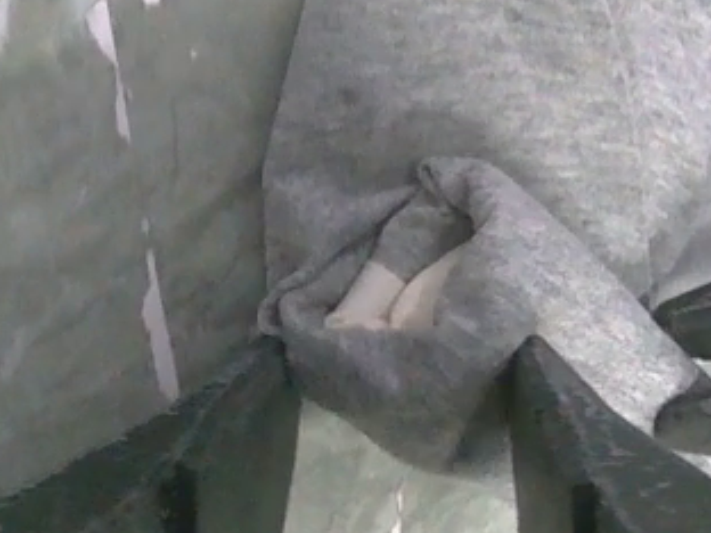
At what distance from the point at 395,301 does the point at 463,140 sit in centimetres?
2.8

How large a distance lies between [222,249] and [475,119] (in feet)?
0.142

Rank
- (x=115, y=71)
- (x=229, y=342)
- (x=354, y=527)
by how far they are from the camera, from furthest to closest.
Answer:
(x=354, y=527), (x=229, y=342), (x=115, y=71)

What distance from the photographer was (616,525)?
0.076 metres

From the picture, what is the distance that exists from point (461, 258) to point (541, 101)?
3.0 cm

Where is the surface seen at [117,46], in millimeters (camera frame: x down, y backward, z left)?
(-28, -127, 30)

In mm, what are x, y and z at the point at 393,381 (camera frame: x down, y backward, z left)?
(16, -140, -6)

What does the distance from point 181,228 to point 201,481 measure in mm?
55

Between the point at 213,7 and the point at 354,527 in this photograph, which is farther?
the point at 354,527

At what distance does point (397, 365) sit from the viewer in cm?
14.0

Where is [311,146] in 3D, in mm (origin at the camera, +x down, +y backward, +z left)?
(-17, -142, 6)

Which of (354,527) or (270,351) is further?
(354,527)

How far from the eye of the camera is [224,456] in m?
0.101

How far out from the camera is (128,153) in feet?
0.432

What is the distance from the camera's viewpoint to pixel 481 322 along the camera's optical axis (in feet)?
0.462

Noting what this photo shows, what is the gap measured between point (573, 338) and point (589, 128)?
1.41 inches

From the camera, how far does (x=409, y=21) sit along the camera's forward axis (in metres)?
0.141

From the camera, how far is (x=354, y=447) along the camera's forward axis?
0.555ft

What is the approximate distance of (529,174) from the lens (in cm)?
15.9

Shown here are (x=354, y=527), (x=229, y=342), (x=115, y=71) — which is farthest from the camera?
(x=354, y=527)

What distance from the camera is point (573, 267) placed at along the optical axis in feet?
0.494

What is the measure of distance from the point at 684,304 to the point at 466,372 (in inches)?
2.19

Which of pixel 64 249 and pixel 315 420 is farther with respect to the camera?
pixel 315 420
